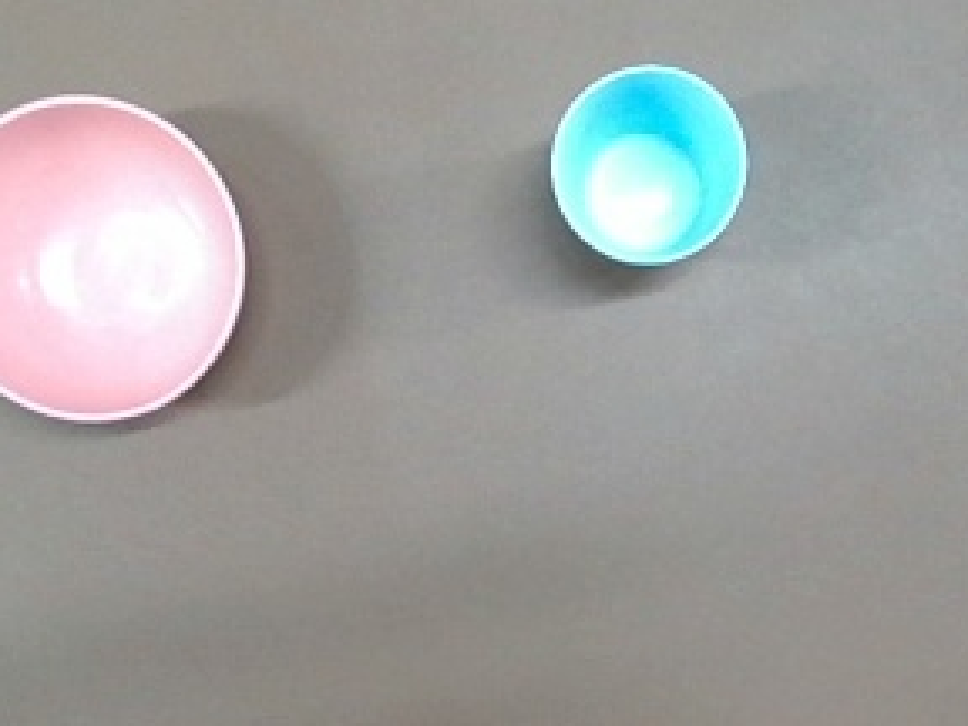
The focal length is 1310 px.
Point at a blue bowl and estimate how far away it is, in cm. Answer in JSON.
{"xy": [647, 166], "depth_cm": 57.3}
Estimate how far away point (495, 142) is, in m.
0.583
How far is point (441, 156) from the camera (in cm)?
58.4
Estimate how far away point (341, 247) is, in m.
0.590
